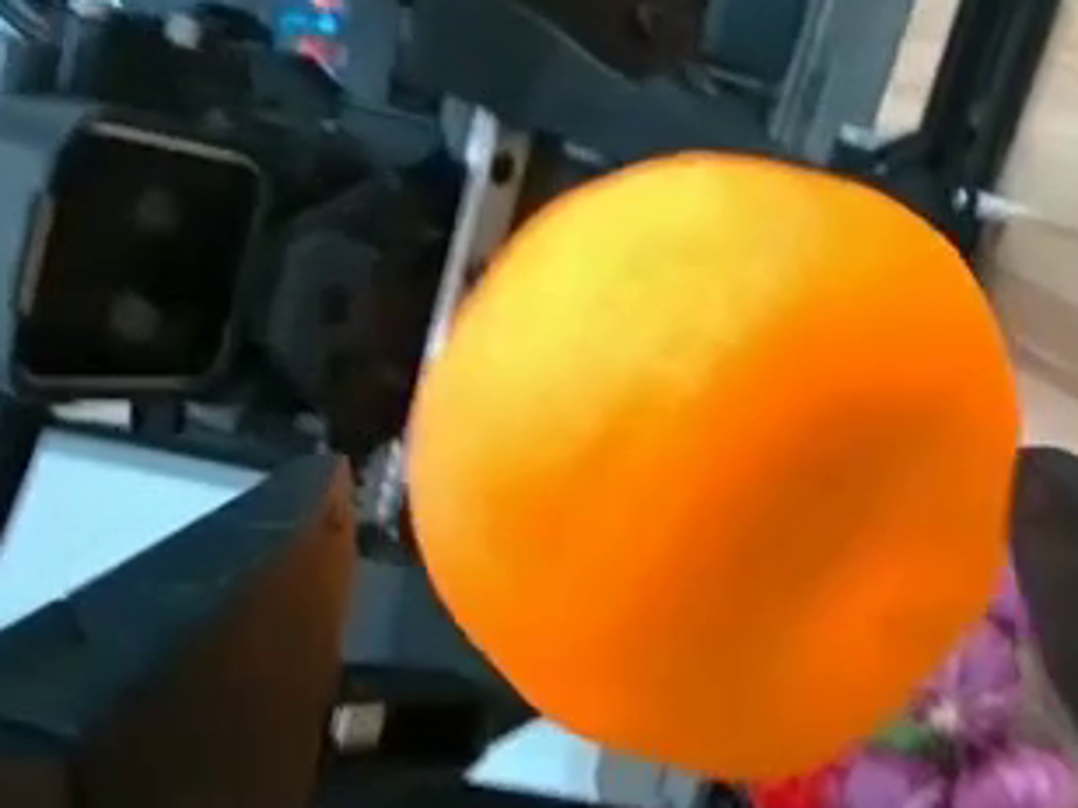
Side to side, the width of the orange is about 3 inches.
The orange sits 5 inches from the camera.
